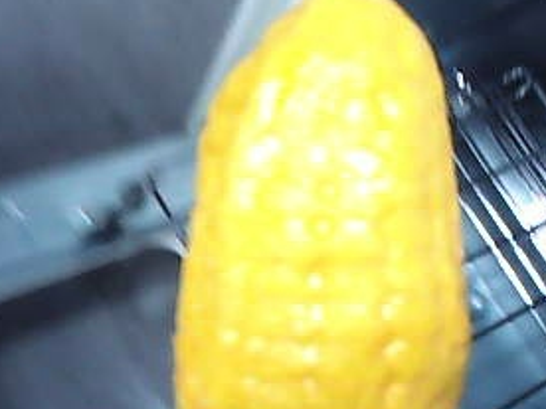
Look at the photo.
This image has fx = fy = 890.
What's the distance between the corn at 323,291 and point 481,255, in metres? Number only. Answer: 0.290
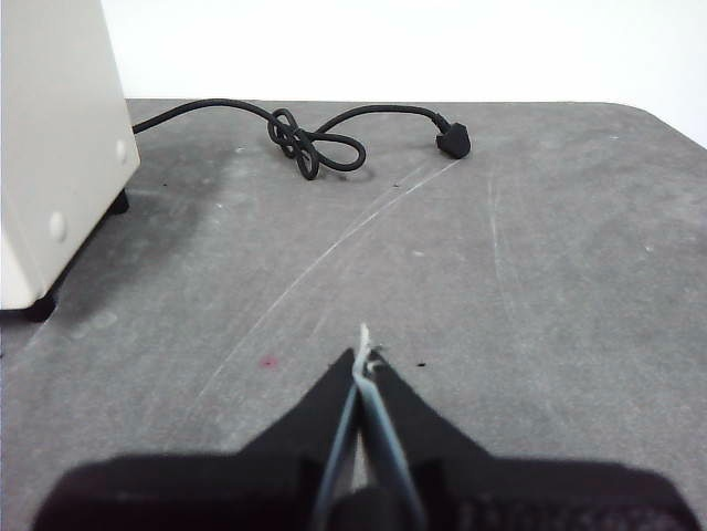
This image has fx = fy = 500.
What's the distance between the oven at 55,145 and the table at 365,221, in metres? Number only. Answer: 0.226
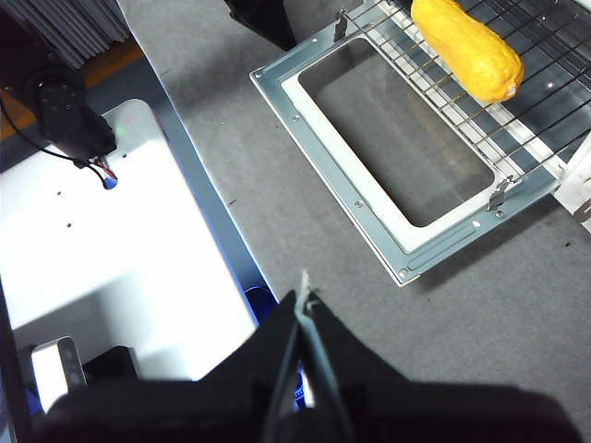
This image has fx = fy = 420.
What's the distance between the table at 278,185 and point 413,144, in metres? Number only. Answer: 0.152
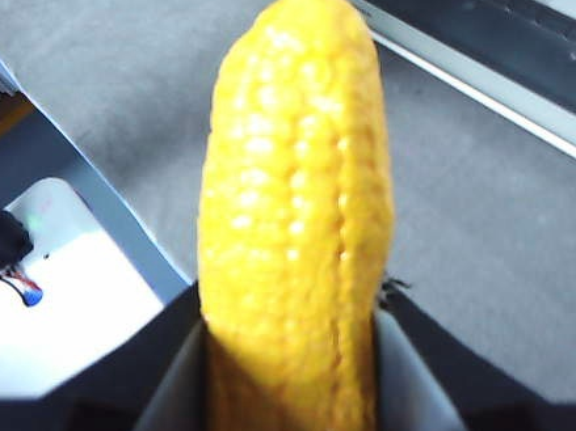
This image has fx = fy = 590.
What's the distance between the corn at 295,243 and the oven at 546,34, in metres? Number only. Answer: 0.316
